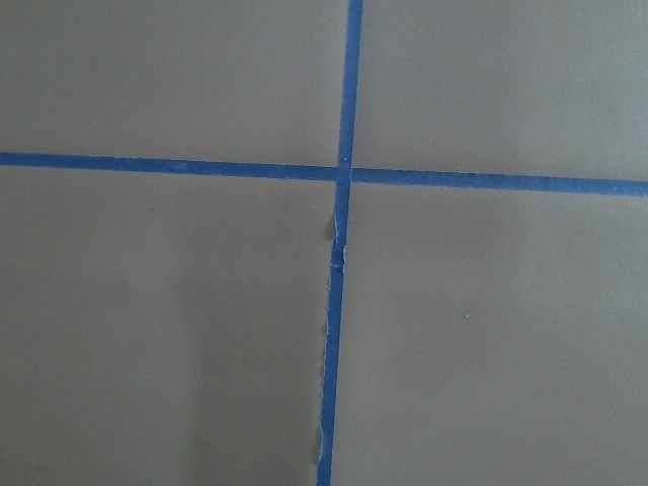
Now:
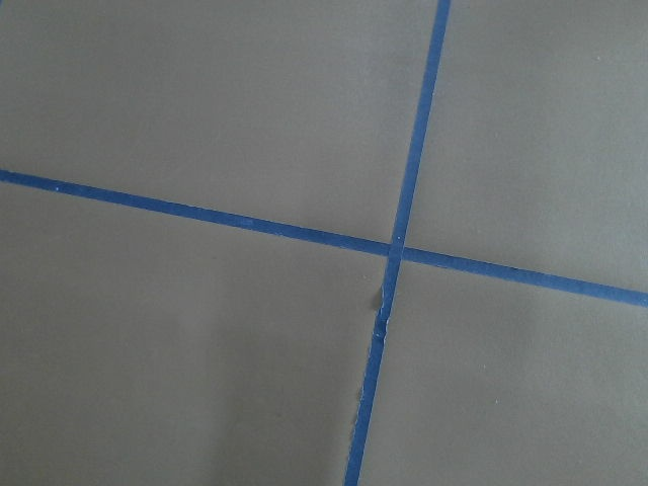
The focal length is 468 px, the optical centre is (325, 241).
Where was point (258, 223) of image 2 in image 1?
[193, 165]
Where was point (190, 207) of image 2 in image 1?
[117, 158]
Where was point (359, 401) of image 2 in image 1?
[326, 336]
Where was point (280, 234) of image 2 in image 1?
[218, 173]
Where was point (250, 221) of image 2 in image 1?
[184, 164]
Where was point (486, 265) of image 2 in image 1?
[442, 175]
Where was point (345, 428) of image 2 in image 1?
[315, 365]
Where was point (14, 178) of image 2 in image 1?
out of view
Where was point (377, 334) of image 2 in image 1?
[335, 265]
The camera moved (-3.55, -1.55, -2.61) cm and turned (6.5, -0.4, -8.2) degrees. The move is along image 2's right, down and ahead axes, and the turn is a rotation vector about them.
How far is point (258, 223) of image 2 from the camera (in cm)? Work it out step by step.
In image 1: (193, 165)
Lens distortion: small
Without the rotation = (193, 165) rotated by (-6.5, 0.4, 8.2) degrees = (207, 201)
Disparity in x = 207 - 258 = -51 px
Pixels from centre = 207 - 325 = -118 px
Depth = (focal length · move right - pixels from centre · move ahead) / disparity = (468 · (-3.55) - (-118) · (-2.61)) / (-51) = (-1661.4 - 307.98) / (-51) = -1969.38 / (-51) = 38.6 cm
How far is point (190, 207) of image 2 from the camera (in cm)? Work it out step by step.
In image 1: (117, 158)
Lens distortion: small
Without the rotation = (117, 158) rotated by (-6.5, 0.4, 8.2) degrees = (134, 184)
Disparity in x = 134 - 190 = -56 px
Pixels from centre = 134 - 325 = -191 px
Depth = (focal length · move right - pixels from centre · move ahead) / disparity = (468 · (-3.55) - (-191) · (-2.61)) / (-56) = (-1661.4 - 498.51) / (-56) = -2159.91 / (-56) = 38.6 cm
